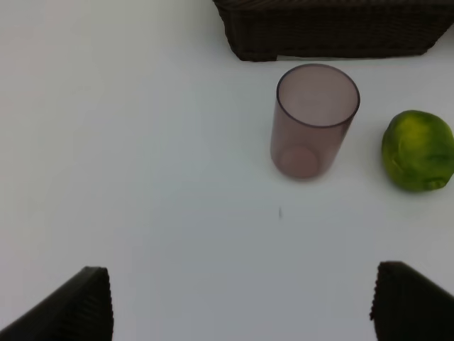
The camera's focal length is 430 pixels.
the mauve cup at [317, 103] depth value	15 in.
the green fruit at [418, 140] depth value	15 in.
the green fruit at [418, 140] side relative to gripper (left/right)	Right.
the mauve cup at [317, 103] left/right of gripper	Right.
